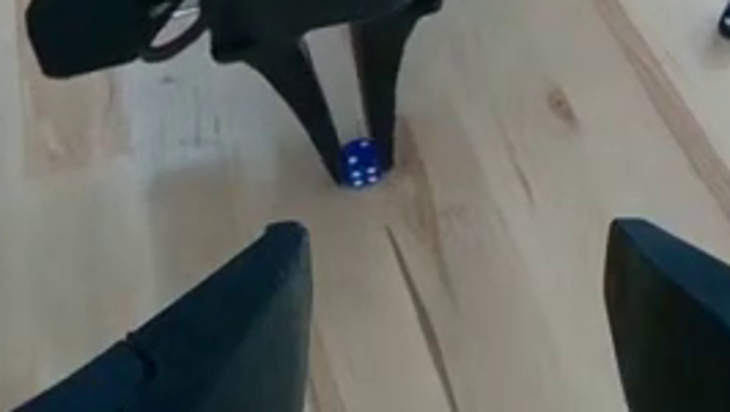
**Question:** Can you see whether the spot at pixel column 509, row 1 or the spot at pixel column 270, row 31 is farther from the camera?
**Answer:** the spot at pixel column 509, row 1

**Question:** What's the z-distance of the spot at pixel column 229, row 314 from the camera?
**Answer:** about 3.2 inches

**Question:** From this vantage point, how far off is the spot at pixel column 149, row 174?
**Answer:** about 14.1 inches

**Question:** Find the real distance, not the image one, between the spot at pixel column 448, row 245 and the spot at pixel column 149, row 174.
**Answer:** about 4.8 inches

